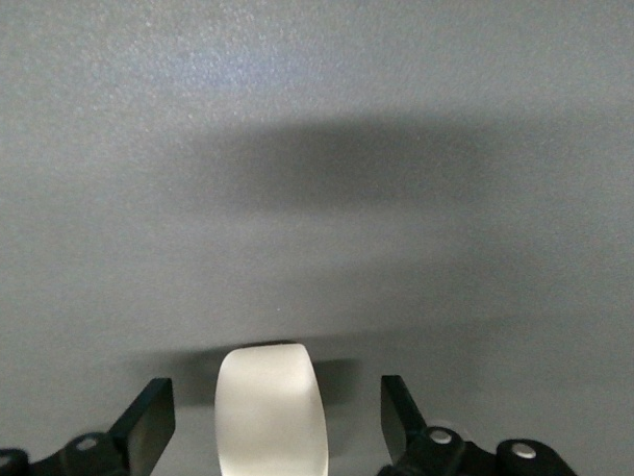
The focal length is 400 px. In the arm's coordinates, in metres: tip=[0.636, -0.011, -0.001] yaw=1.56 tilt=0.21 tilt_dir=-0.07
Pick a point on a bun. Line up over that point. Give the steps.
Bun: at (272, 423)
Where the gripper would land: (278, 407)
Gap right in the picture ≈ 0.001 m
Gap up in the picture ≈ 0.018 m (as if seen from straight overhead; perspective puts the point's pixel below the landing spot)
Picture right, in the arm's axes = (cos(yaw), sin(yaw)) = (cos(1.56), sin(1.56)) = (0.011, 1.000)
Picture up, in the arm's axes = (-sin(yaw), cos(yaw)) = (-1.000, 0.011)
Move = gap right × picture right + gap up × picture up = 0.001 × (0.011, 1.000) + 0.018 × (-1.000, 0.011) = (-0.018, 0.001) m
Target = tip + move = (0.636, -0.011) + (-0.018, 0.001) = (0.618, -0.010) m
Length of the move = √((-0.018)² + 0.001²) = 0.018 m
Already lined up (within 0.02 m)? 0.018 < 0.02, so yes
